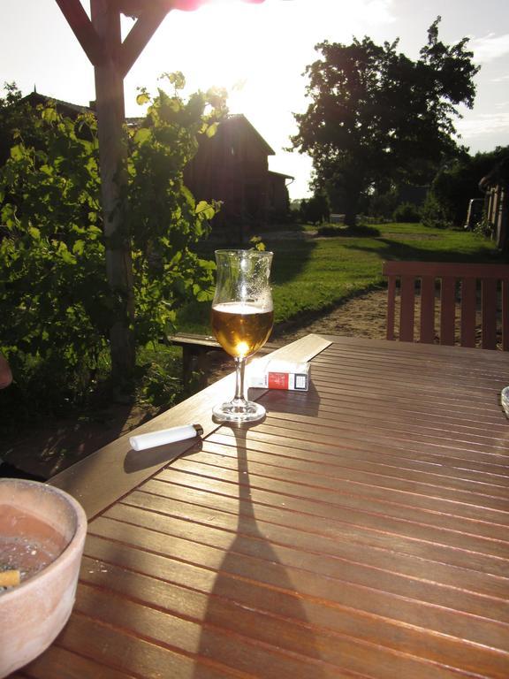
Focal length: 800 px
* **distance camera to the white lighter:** 82 cm.
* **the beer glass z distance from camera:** 85 cm.
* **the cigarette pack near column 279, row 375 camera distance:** 99 cm.
